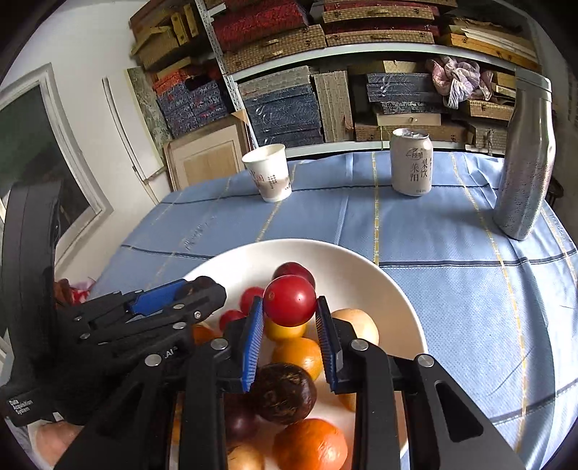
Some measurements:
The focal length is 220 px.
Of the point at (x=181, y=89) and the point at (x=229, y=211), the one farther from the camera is the point at (x=181, y=89).
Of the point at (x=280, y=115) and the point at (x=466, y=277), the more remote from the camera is the point at (x=280, y=115).
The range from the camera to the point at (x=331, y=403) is 5.2in.
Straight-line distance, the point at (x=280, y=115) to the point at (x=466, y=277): 46.2in.
